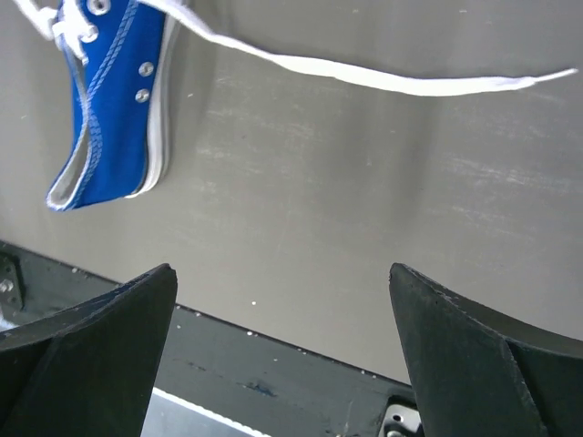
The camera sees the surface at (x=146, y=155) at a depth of 257 millimeters.
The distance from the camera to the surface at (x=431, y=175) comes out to 225 millimeters.
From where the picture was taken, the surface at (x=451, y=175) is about 221 millimeters away.
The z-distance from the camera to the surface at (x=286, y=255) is 281 millimeters.
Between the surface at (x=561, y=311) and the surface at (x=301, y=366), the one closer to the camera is the surface at (x=561, y=311).
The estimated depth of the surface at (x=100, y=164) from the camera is 230 millimeters.
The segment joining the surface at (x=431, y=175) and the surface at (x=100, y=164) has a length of 213 millimeters.
